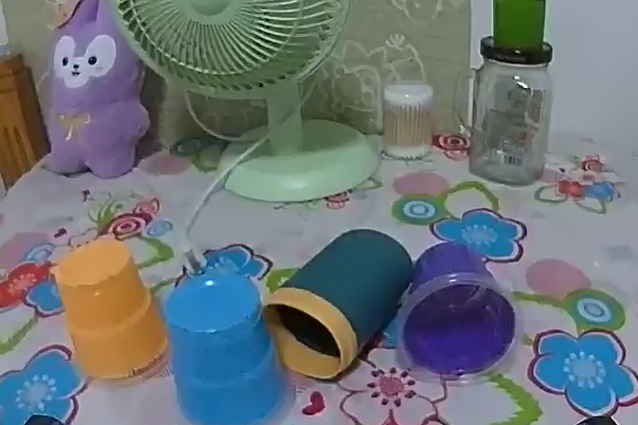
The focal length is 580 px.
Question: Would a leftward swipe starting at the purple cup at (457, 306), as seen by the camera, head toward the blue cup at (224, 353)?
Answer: yes

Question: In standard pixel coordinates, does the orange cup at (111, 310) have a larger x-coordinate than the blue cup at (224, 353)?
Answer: no

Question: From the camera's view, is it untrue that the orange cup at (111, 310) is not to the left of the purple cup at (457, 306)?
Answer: yes

